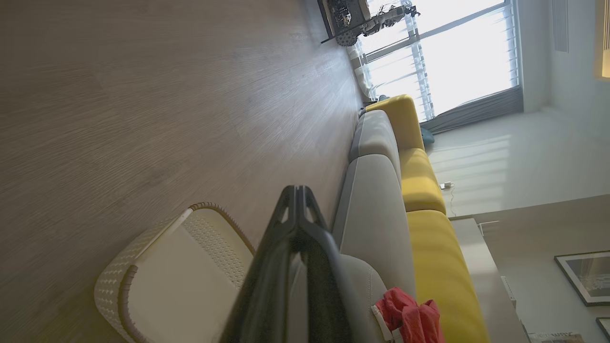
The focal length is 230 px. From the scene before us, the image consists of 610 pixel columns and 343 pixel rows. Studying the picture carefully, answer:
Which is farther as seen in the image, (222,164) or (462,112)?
(462,112)

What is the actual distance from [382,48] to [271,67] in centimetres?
302.1

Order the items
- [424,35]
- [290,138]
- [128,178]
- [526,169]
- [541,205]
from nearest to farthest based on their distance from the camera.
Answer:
[128,178] → [290,138] → [541,205] → [526,169] → [424,35]

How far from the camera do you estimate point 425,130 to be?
3.604 meters

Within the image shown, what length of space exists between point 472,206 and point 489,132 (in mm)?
1693

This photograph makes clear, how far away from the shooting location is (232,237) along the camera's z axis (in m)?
0.485

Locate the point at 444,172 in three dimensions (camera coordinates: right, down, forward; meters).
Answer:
(1.710, 0.098, 2.776)

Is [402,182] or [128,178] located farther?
[402,182]

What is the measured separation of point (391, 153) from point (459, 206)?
0.973m

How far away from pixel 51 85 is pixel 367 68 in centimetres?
383.7

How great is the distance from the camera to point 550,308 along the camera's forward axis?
1.472m

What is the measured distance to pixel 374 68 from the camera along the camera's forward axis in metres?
3.661

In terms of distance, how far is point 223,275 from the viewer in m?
0.529

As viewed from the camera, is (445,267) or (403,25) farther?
(403,25)

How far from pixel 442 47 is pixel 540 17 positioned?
1190 mm

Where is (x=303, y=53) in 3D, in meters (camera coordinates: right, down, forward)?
(0.002, -0.789, 1.639)

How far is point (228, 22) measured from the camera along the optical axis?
2.939 ft

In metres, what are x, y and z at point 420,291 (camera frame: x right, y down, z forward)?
(0.678, 0.733, 1.319)

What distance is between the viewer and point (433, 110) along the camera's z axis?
3692 mm

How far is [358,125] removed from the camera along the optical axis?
257.8cm

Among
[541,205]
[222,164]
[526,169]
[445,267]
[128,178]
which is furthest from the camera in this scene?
[526,169]

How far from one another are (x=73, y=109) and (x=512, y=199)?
2.925m

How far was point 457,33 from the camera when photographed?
10.476ft
